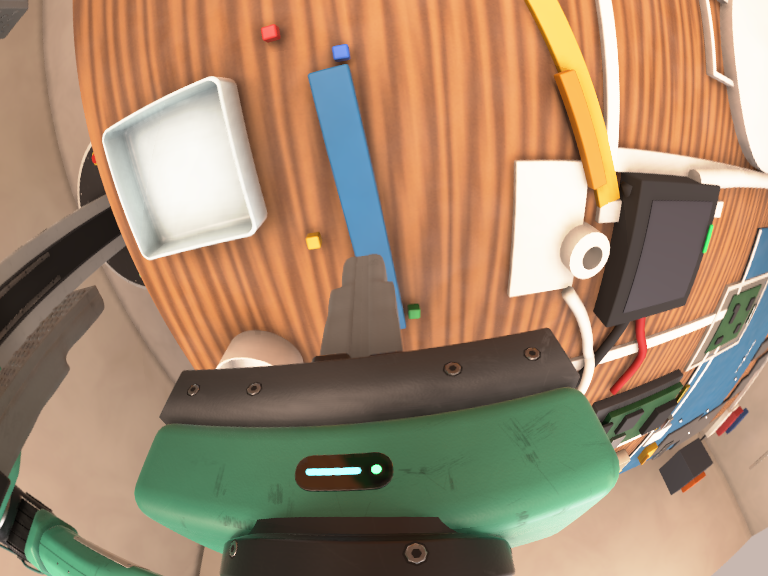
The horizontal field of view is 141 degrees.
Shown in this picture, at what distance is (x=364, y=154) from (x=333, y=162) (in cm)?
2.4

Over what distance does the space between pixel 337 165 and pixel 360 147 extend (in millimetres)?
22

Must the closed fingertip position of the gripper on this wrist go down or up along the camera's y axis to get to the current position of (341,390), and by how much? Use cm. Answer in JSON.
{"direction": "down", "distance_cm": 3.3}

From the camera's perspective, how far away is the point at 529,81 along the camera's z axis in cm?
19.9

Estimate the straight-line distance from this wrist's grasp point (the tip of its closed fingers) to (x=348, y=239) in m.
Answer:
0.12

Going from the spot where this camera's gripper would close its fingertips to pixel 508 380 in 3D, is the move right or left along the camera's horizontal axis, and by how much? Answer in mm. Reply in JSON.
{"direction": "right", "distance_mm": 38}

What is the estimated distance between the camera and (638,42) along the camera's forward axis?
0.528 feet

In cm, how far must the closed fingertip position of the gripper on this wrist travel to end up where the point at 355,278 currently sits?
2.5

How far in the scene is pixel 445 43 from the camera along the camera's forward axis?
7.25 inches

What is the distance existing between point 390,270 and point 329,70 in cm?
16.9

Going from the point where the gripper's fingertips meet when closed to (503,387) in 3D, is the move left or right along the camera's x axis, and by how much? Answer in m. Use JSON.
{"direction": "right", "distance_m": 0.036}

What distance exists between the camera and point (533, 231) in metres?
0.27

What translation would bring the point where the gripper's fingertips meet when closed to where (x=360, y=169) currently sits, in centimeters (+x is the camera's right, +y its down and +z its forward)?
(-0.8, -8.0, 5.6)

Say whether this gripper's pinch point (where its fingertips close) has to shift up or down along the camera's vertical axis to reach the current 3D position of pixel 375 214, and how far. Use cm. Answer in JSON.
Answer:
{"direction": "up", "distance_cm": 4.9}

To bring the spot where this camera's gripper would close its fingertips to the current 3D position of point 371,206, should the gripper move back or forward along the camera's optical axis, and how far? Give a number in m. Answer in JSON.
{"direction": "forward", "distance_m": 0.073}

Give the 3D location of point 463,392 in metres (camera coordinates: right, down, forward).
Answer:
(0.018, 0.023, 0.065)

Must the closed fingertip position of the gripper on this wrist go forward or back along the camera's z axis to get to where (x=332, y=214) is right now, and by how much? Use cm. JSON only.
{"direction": "forward", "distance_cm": 9.5}

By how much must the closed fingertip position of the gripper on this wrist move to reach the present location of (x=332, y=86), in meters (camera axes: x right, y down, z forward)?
(-0.027, -0.133, 0.021)

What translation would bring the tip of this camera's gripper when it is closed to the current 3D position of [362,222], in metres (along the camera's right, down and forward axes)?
(-0.008, -0.044, 0.080)

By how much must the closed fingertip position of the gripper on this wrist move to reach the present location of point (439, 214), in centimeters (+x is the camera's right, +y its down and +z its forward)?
(5.8, -5.5, 9.9)
